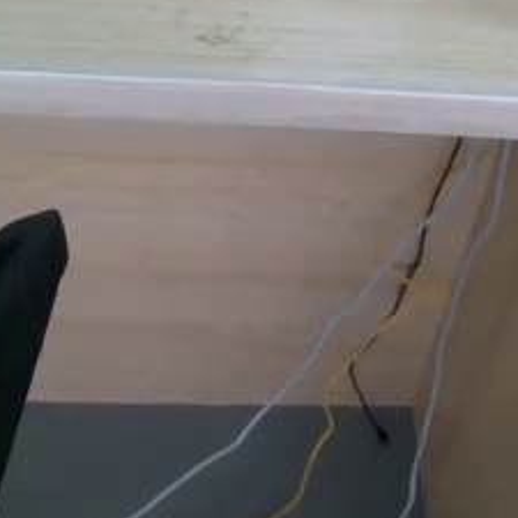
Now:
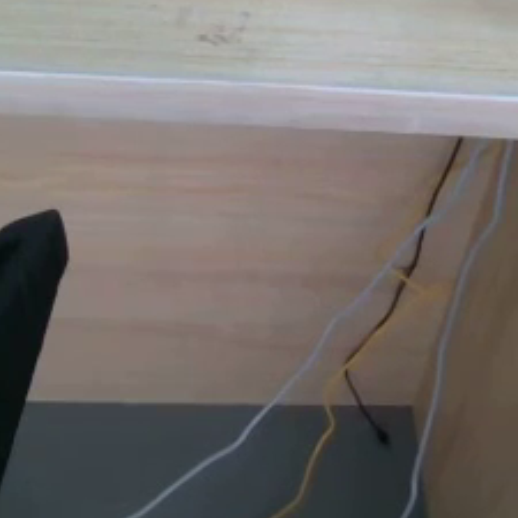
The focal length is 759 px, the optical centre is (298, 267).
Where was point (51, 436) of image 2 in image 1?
[52, 437]
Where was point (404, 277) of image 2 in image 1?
[404, 277]
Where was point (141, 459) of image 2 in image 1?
[140, 459]
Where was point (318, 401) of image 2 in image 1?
[317, 402]
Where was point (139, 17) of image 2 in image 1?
[138, 17]
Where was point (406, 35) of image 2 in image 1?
[404, 36]
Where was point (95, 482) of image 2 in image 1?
[94, 482]
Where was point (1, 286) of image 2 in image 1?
on the gripper
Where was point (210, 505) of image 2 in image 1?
[209, 505]
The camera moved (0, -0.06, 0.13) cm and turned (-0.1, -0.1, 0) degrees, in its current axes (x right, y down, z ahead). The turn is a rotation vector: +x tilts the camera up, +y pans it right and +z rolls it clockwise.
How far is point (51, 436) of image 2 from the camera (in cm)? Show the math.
In image 1: (52, 437)
Lens distortion: small
Without the rotation = (52, 437) rotated by (0.1, 0.1, 0) degrees = (54, 436)
Parallax in x = 54 − 51 = 3 px, too small to triangulate
Estimated depth ≈ 116.8 cm
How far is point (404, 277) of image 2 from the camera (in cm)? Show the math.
In image 1: (404, 277)
Lens distortion: small
Without the rotation = (404, 277) rotated by (0.1, 0.1, 0) degrees = (405, 276)
Parallax in x = 405 − 404 = 1 px, too small to triangulate
Estimated depth ≈ 104.0 cm
